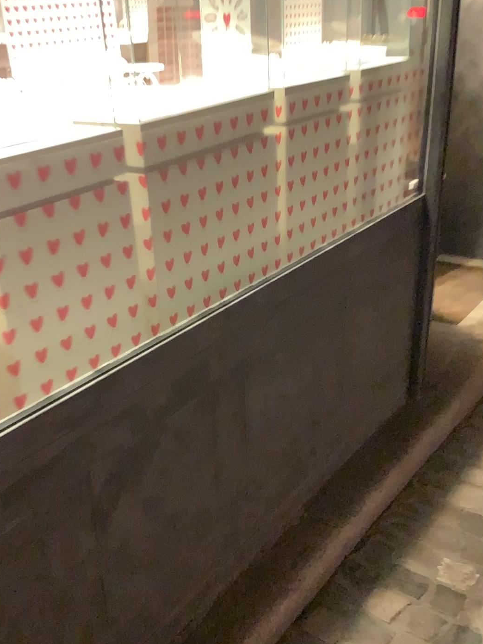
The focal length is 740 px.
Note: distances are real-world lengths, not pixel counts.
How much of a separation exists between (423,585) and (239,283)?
0.88m

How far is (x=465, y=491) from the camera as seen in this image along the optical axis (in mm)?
2215

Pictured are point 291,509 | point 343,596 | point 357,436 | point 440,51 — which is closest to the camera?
point 343,596

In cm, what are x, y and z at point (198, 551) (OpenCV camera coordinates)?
(-10, 51, 162)

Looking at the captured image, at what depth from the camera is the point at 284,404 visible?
5.88 ft

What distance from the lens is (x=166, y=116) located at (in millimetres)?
1560

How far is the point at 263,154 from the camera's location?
6.16ft

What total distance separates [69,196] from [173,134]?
329 mm

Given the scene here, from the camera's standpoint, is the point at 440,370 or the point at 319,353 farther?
the point at 440,370

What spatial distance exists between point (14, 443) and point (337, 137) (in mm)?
1447

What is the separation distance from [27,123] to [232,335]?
58 cm

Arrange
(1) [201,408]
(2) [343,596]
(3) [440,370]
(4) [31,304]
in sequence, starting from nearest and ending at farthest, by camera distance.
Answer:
(4) [31,304] → (1) [201,408] → (2) [343,596] → (3) [440,370]

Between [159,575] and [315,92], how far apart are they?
134 cm

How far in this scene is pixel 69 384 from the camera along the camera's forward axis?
1.22m

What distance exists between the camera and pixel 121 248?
4.91 ft

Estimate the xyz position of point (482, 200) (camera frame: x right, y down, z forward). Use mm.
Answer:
(1179, -595, 3693)

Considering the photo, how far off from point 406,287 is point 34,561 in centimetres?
147

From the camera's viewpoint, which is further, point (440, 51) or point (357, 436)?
point (357, 436)

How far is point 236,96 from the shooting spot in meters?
1.81

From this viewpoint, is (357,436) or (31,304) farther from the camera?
(357,436)

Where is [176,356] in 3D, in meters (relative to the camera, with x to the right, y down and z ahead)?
(-0.12, 0.07, 1.39)

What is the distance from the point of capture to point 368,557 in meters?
1.95

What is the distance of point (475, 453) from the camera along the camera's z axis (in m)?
2.41
